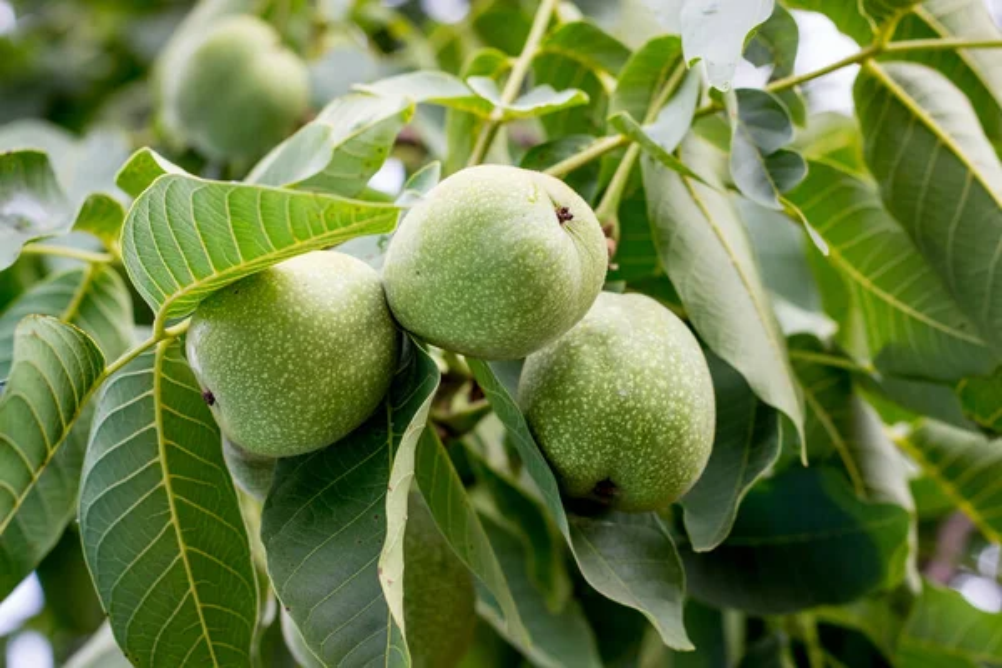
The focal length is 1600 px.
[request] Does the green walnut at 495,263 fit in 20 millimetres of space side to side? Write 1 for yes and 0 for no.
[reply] 0
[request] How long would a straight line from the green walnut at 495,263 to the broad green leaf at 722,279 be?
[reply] 83 millimetres
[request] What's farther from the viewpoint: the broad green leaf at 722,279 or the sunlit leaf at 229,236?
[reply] The broad green leaf
